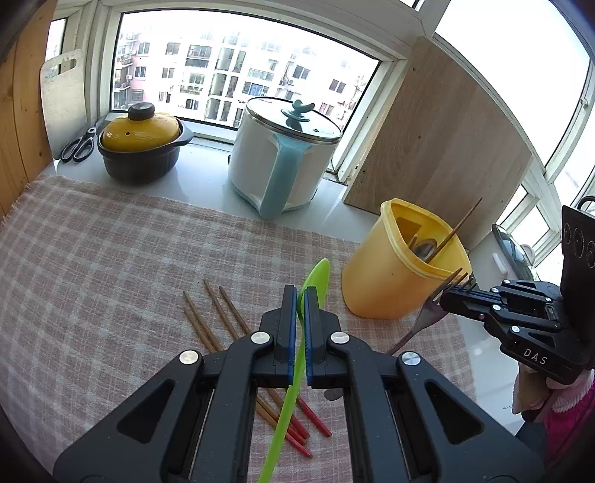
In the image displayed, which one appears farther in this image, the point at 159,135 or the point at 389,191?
the point at 389,191

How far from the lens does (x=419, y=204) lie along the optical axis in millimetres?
501

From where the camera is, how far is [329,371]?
0.066 m

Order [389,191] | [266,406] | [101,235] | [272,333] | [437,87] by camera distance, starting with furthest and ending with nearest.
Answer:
[389,191]
[437,87]
[101,235]
[266,406]
[272,333]

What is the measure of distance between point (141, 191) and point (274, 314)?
0.347 metres

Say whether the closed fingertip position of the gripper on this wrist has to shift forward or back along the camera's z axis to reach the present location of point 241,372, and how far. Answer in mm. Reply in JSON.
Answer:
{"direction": "back", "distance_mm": 70}

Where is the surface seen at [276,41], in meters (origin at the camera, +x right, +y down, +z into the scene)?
(-0.045, -0.404, 0.351)

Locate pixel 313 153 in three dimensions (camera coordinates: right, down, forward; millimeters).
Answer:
(21, -115, 309)

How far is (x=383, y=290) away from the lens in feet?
0.822

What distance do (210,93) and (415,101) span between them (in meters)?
0.443

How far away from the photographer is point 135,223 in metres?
0.268

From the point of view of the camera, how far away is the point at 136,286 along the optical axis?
8.57 inches

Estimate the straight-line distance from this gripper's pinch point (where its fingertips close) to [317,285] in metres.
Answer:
0.013

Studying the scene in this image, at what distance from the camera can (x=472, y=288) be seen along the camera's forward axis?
5.52 inches

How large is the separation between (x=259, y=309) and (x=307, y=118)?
0.296 metres

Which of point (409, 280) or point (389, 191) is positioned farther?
point (389, 191)

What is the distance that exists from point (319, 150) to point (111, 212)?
0.328m

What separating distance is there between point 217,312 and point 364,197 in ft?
1.251

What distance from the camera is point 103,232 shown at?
235 millimetres

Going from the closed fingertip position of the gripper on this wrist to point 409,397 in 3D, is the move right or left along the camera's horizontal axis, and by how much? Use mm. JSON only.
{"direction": "right", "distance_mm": 34}

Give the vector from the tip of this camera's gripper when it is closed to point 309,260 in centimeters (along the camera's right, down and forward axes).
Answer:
(1.7, 0.4, 21.4)

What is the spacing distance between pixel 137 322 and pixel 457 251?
0.420 m

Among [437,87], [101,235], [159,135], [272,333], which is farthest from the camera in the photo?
[437,87]

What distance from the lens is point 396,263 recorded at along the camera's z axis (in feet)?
0.726

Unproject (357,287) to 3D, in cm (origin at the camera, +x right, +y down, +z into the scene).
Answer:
(7.7, 6.9, 28.7)

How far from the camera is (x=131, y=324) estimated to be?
0.615ft
